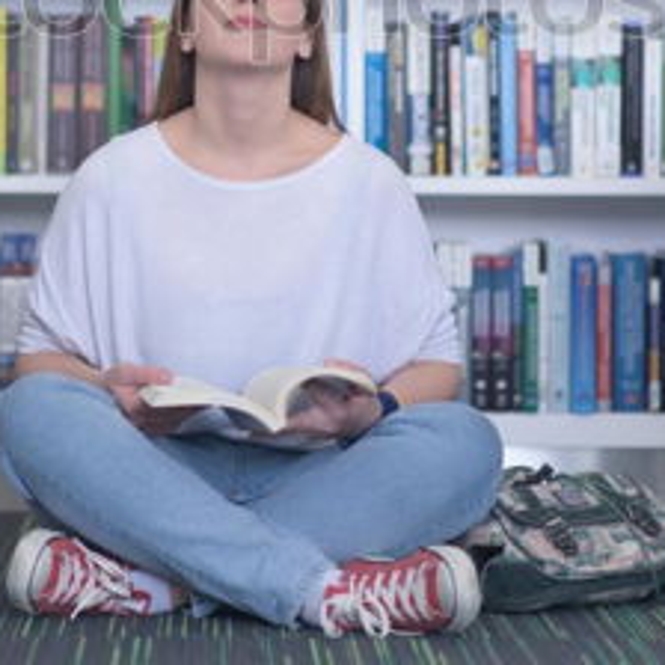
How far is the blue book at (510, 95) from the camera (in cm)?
384.2
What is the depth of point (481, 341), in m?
3.830
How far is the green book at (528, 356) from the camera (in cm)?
383.6
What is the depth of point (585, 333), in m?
3.838
